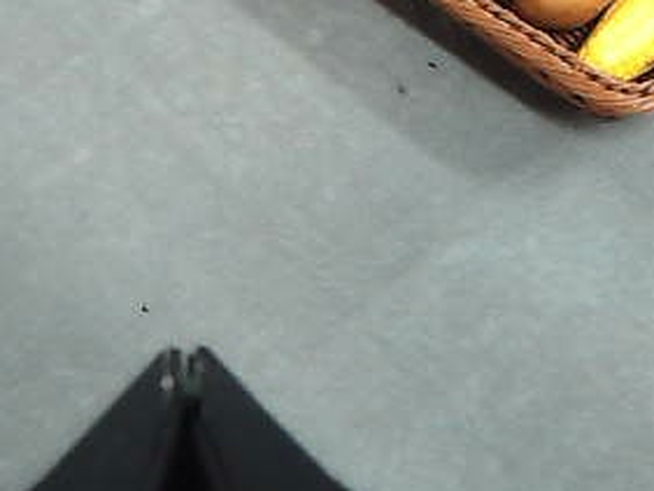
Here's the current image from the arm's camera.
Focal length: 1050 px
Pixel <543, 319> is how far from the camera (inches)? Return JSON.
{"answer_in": 20.9}
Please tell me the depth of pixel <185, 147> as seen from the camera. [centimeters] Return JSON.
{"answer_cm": 58.2}
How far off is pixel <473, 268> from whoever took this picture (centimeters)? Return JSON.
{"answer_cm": 54.4}
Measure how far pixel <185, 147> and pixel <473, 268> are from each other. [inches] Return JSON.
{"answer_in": 6.6}
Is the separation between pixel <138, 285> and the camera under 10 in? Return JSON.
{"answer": false}
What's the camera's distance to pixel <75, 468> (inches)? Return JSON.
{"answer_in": 3.8}
